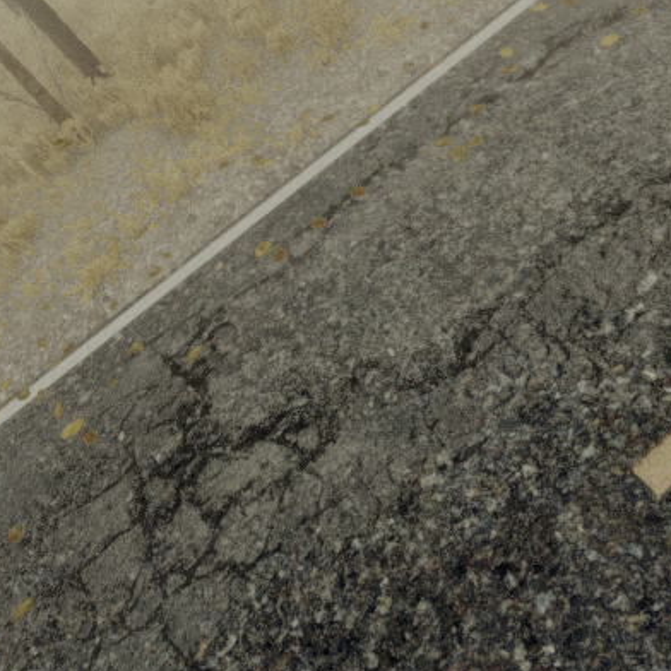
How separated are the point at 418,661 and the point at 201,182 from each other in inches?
184

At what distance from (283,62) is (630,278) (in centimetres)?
473

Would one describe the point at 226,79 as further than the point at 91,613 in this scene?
Yes

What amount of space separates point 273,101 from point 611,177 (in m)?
3.81

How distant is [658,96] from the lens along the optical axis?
12.5 ft

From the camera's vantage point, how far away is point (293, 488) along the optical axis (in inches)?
146

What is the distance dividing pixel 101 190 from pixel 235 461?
13.5 feet

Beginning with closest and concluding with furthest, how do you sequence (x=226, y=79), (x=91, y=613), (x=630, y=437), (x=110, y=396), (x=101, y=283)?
1. (x=630, y=437)
2. (x=91, y=613)
3. (x=110, y=396)
4. (x=101, y=283)
5. (x=226, y=79)

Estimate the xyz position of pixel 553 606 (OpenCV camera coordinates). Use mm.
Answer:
(1104, 1339, 2884)

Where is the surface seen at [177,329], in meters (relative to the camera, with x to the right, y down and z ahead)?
(-1.34, -0.08, 4.77)

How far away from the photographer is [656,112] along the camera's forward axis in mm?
3769

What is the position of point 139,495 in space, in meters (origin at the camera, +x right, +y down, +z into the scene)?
(-1.38, 1.11, 4.17)

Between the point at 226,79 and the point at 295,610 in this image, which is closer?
the point at 295,610

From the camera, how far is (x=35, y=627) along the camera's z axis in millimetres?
4042

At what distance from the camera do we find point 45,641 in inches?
156

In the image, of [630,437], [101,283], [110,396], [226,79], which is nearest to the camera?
[630,437]

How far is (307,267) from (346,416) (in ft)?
4.42

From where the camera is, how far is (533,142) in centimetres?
410

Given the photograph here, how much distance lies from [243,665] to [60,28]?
23.9ft

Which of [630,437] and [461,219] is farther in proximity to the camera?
[461,219]

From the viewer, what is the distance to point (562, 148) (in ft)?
13.0

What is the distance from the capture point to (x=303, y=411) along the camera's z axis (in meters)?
3.91

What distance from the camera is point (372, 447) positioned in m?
3.60
